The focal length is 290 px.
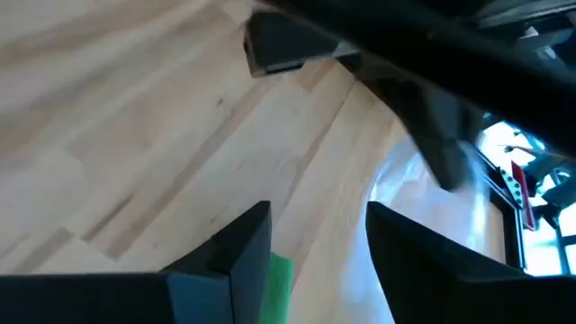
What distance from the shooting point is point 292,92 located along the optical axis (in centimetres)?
36.9

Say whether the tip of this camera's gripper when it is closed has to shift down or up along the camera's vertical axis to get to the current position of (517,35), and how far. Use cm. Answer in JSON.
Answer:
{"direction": "up", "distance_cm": 6.9}

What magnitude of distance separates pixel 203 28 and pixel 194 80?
0.082 metres

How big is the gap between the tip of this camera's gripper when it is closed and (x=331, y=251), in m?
0.202

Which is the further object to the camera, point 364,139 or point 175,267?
point 364,139

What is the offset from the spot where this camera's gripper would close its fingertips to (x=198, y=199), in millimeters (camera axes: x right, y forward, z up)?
(-92, 140, -13)

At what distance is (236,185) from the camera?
27.3 centimetres

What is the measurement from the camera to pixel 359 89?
1.480 feet

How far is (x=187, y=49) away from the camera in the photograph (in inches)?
12.34

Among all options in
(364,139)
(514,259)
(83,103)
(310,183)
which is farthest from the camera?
(514,259)

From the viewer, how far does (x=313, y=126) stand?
362mm

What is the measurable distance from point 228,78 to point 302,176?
138 millimetres

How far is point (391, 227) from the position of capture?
0.083 meters

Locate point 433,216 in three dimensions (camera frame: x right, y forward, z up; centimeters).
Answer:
(19.7, 40.9, -7.5)

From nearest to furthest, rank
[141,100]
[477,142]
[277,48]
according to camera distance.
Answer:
[277,48] → [477,142] → [141,100]

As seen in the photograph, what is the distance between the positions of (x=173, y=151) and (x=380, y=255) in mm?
216

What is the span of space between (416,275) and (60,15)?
341 mm

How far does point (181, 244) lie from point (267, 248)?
158mm

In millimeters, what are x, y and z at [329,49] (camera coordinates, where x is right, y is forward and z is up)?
(13, 103, 40)

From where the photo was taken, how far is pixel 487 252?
0.439 m

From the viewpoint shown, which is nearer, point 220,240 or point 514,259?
point 220,240

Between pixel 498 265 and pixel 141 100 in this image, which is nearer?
pixel 498 265

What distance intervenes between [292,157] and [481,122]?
0.209 m

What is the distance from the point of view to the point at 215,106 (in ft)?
0.983

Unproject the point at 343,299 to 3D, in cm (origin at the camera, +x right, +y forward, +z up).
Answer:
(4.8, 27.9, -13.1)

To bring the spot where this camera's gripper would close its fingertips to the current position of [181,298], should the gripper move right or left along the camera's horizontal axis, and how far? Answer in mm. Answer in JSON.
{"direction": "left", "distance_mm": 26}

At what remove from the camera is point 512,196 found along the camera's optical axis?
527 millimetres
